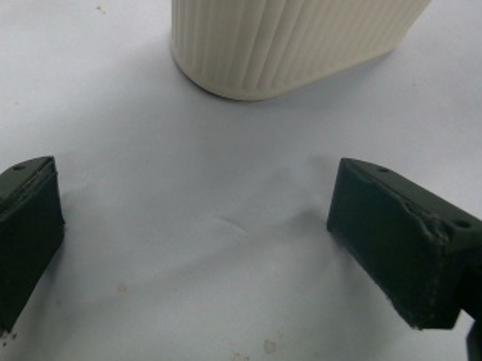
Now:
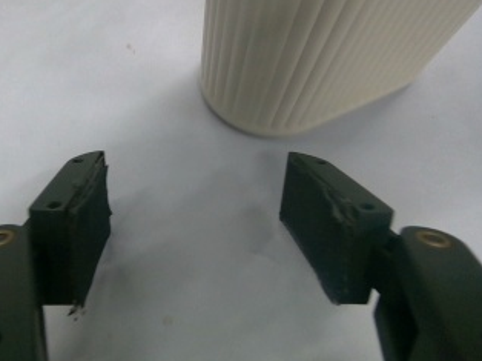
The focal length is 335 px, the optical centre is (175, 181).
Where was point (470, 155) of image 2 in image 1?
[450, 123]
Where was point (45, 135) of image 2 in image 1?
[3, 96]
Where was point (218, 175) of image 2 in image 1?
[187, 139]
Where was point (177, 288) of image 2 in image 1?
[138, 254]
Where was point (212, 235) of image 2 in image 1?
[178, 200]
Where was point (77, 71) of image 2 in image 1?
[42, 31]
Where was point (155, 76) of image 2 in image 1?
[125, 37]
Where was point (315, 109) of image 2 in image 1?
[290, 69]
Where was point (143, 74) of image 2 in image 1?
[112, 35]
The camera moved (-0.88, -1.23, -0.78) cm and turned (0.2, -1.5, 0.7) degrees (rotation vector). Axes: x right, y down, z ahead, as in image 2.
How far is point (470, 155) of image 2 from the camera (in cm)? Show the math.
Same point in image 1: (450, 123)
Lens distortion: small
With the camera's turn undone = (450, 123) rotated by (-0.2, 1.5, -0.7) degrees = (464, 119)
Shift in y = 119 - 155 = -36 px
Pixels from centre = 119 - 181 = -62 px
Depth = (focal length · move down - pixels from centre · move ahead) / shift = (335 · (-1.23) - (-62) · (-0.78)) / (-36) = (-412.05 - 48.36) / (-36) = -460.41 / (-36) = 12.8 cm
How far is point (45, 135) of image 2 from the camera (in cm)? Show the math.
Same point in image 1: (3, 96)
Lens distortion: small
With the camera's turn undone = (3, 96) rotated by (-0.2, 1.5, -0.7) degrees = (13, 100)
Shift in y = 100 - 135 = -35 px
Pixels from centre = 100 - 181 = -81 px
Depth = (focal length · move down - pixels from centre · move ahead) / shift = (335 · (-1.23) - (-81) · (-0.78)) / (-35) = (-412.05 - 63.18) / (-35) = -475.23 / (-35) = 13.6 cm
